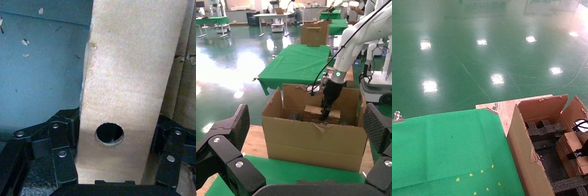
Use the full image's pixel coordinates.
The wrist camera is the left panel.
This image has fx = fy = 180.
[INFO] distance camera to the surface at (x=145, y=30): 0.11 m.
[INFO] 3D distance between the box @ (x=129, y=74) and the surface at (x=127, y=147): 0.05 m.
[INFO] viewer distance to the box @ (x=129, y=74): 0.12 m.
[INFO] the surface at (x=67, y=52) ↔ the surface at (x=59, y=83) distance: 0.05 m.
[INFO] farther item, the surface at (x=59, y=83) vs the surface at (x=142, y=58): The surface at (x=59, y=83).
[INFO] closer: the surface at (x=67, y=52) or the surface at (x=127, y=147): The surface at (x=127, y=147).
[INFO] the surface at (x=111, y=55) to the surface at (x=140, y=109) dist: 0.04 m.
[INFO] camera depth of the surface at (x=140, y=109): 0.12 m.
